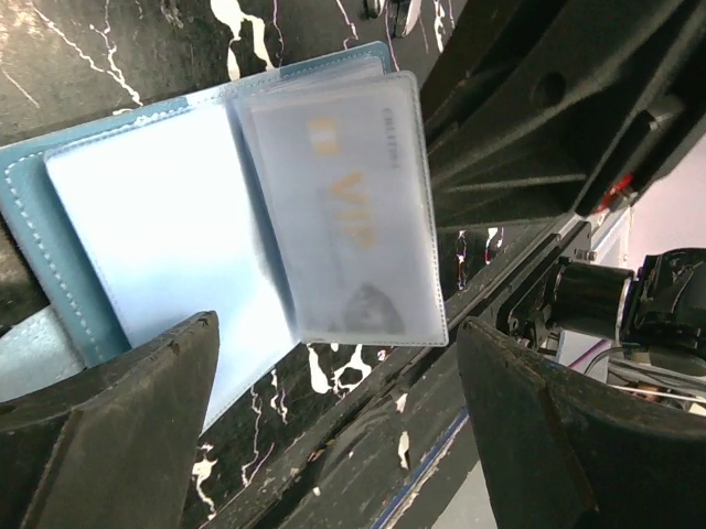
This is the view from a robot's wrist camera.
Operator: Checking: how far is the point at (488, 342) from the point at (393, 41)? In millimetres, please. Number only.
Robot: 161
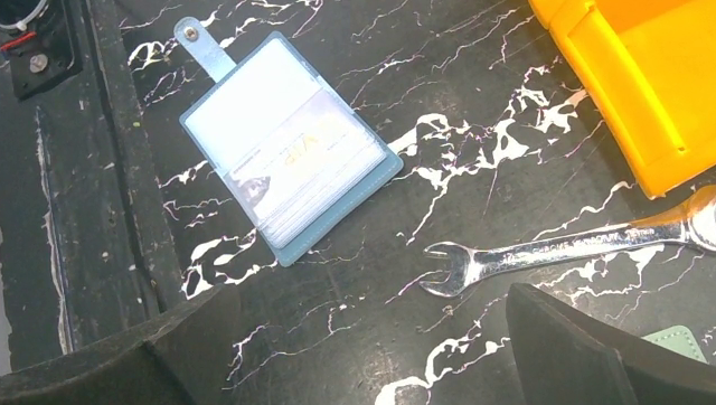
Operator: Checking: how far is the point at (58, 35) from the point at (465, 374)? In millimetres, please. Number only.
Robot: 475
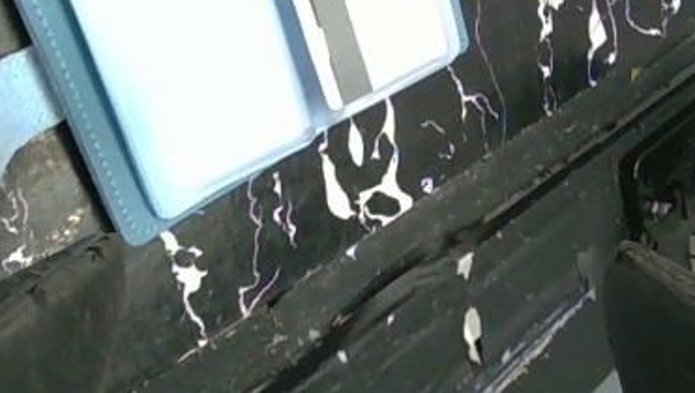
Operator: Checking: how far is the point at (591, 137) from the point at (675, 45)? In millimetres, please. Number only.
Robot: 92
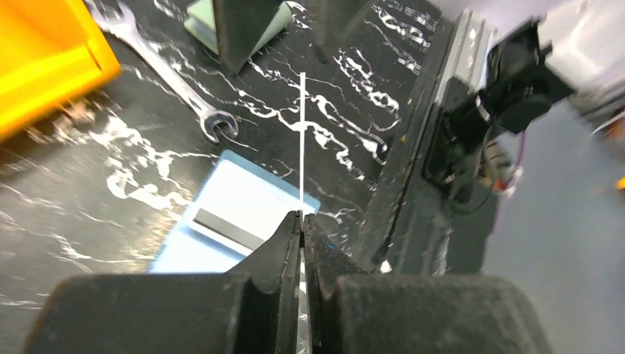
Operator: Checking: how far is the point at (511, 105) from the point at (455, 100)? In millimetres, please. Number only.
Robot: 139
